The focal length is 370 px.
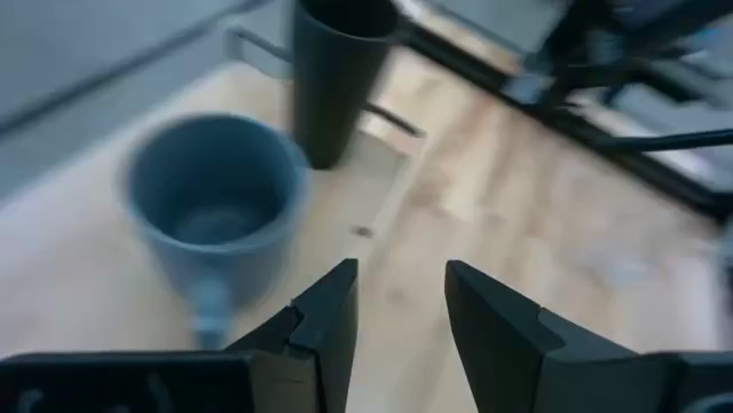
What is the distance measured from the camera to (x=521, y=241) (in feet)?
1.728

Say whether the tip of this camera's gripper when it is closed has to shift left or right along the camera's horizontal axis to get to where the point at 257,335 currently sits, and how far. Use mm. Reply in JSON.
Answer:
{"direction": "left", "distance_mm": 29}

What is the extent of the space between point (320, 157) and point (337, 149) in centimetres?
1.6

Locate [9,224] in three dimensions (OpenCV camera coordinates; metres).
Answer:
(-0.221, 0.009, 0.225)

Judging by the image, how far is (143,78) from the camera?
1632mm

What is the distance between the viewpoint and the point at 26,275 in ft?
0.699

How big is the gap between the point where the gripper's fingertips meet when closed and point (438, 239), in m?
0.392

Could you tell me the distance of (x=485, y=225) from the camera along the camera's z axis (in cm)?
52.6

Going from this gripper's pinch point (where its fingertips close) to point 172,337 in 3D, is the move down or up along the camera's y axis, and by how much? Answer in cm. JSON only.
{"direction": "down", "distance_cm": 5.6}

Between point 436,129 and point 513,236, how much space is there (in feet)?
0.705

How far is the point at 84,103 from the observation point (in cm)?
148.0

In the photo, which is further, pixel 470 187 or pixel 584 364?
pixel 470 187

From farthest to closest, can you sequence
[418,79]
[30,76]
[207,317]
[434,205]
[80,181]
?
[30,76]
[418,79]
[434,205]
[80,181]
[207,317]

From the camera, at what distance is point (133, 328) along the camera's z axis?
213mm

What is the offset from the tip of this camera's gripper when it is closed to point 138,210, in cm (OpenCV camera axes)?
(-11.6, -1.9, 5.9)

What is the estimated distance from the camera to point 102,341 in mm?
206

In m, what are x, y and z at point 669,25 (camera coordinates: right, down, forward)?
(0.408, -0.251, 0.500)

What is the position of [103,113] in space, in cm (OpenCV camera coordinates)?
(-107.4, -39.1, 148.1)

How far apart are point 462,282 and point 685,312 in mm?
629

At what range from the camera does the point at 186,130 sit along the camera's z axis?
0.191 meters

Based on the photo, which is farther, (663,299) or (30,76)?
(30,76)

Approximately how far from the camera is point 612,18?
57.9cm

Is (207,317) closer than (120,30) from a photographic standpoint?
Yes

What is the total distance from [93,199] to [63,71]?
179.4 centimetres

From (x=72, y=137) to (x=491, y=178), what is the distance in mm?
1562

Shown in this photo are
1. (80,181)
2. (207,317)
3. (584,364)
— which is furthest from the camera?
(80,181)

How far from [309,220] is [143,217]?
128 millimetres
